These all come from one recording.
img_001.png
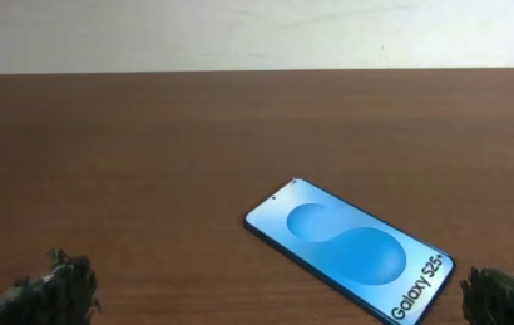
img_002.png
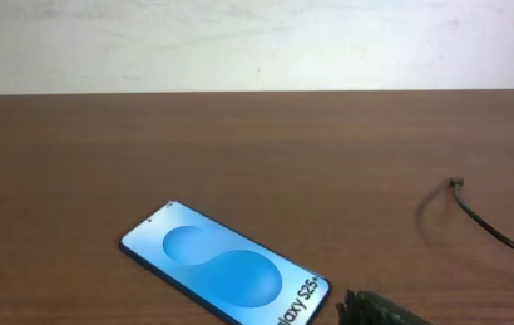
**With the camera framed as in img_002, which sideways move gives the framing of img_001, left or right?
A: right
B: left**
B

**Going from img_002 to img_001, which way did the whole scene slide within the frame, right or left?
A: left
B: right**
B

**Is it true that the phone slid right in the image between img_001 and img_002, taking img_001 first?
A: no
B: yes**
A

